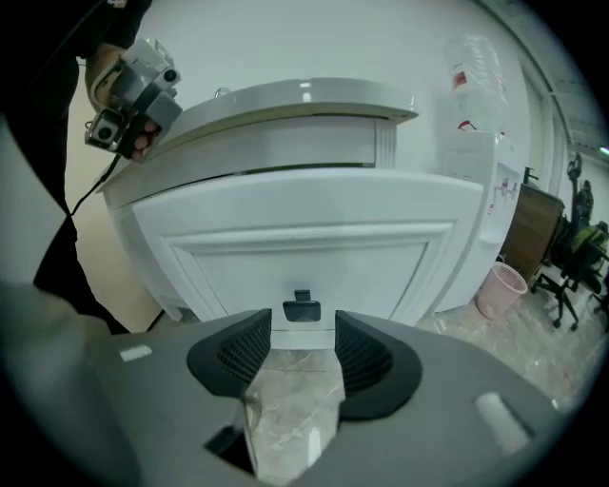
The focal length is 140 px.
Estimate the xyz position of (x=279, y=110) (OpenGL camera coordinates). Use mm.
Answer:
(-37, 221, -194)

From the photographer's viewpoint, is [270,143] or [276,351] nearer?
[270,143]

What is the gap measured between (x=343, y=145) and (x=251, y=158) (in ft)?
0.606

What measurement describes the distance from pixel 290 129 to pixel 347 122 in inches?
4.43

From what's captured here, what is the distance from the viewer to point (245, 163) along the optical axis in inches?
10.20

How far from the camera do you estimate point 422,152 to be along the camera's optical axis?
0.578m

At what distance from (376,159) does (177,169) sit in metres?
0.436

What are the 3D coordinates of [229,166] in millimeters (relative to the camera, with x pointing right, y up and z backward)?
(-145, 151, -258)

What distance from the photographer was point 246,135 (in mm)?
229

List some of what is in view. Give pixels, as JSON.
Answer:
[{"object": "pink bin", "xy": [500, 291]}, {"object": "small dark handle", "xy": [301, 308]}]

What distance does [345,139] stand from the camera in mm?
243

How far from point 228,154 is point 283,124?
4.75 inches

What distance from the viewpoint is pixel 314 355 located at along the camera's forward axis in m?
0.502

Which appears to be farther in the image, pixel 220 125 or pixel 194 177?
pixel 194 177

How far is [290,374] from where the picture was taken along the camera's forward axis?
0.437 meters

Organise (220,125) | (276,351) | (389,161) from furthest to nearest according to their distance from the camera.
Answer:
(276,351) → (389,161) → (220,125)

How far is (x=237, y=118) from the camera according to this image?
7.77 inches

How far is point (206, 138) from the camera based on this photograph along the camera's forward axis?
224mm
